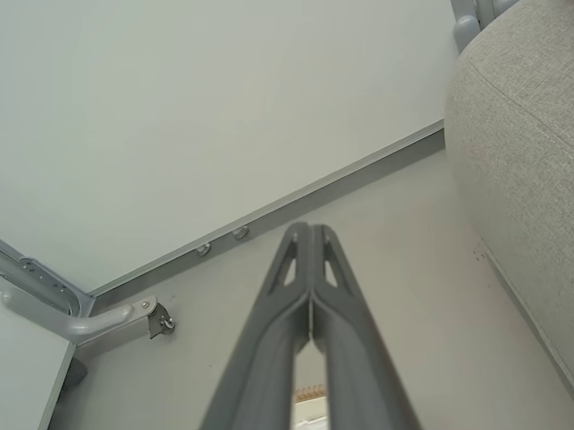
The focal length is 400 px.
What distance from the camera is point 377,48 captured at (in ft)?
1.950

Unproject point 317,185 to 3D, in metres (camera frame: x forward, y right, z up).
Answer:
(0.753, 0.060, 0.055)

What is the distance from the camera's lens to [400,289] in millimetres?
588

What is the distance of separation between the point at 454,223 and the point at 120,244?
0.630 m

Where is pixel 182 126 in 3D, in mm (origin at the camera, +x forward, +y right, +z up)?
(654, -172, 147)

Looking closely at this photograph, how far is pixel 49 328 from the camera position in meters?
0.757

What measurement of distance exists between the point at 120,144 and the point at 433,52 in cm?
53.1

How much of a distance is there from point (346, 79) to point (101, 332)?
0.657m

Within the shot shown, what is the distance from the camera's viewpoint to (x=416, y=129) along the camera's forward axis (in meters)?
0.687

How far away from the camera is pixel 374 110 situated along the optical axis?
66.0 centimetres

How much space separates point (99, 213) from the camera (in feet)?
2.475

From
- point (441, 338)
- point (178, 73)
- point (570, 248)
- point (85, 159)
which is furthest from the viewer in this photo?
point (85, 159)

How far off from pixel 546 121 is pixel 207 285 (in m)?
0.700

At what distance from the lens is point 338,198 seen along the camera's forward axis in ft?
2.599

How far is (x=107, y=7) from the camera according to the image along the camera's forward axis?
53.3cm

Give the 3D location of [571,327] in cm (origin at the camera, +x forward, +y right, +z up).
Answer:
(25.4, 18.8, -7.5)

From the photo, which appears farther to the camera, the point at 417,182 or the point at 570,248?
the point at 417,182

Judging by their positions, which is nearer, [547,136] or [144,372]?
[547,136]

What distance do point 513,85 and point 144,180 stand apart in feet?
1.988

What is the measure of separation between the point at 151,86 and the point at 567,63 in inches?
21.36

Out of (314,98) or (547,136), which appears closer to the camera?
(547,136)

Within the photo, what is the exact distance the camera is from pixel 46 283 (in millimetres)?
841

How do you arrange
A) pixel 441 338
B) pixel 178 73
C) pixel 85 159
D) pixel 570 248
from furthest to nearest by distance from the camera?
pixel 85 159 > pixel 178 73 > pixel 441 338 > pixel 570 248
